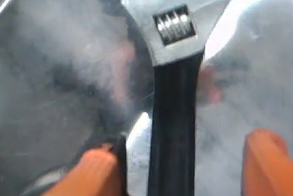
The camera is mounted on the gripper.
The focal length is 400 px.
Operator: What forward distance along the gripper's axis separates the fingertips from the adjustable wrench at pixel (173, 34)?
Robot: 6.7cm.
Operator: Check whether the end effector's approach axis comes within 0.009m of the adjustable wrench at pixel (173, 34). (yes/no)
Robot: No.
